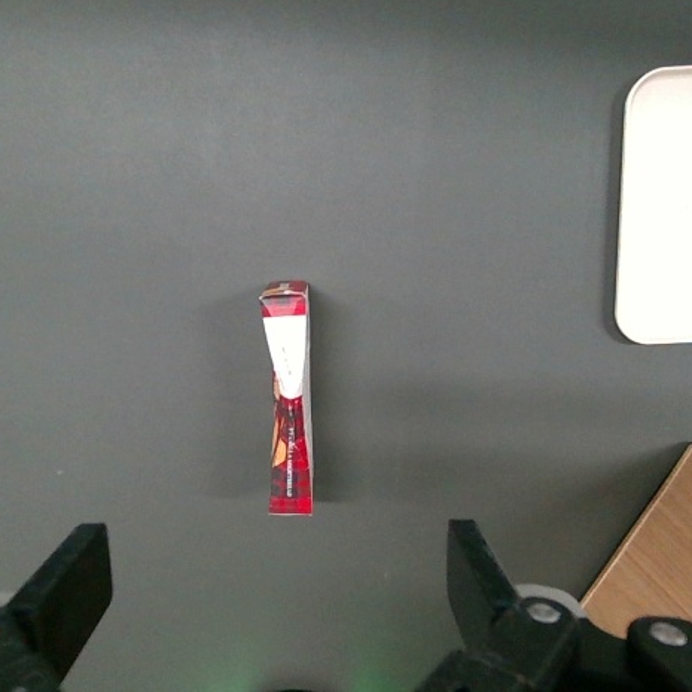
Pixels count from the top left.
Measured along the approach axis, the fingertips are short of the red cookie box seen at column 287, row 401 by 34.6 cm.
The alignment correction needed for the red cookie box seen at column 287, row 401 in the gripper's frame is 1.1 cm to the left and 5.7 cm down.
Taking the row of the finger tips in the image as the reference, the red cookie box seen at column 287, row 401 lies above it.
